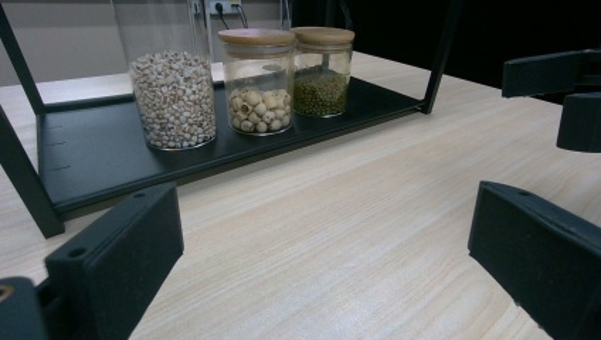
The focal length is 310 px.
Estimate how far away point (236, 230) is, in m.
0.181
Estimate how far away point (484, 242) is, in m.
0.087
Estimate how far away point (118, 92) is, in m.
0.398
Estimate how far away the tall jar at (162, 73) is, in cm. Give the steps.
Real size ≈ 5.5 cm
Endpoints: (131, 77), (210, 67)
Size in the image = sqrt((210 - 131)^2 + (77 - 67)^2) = 80 px
Depth = focal length * real size / size in the image = 310 * 5.5 / 80 = 21.3 cm
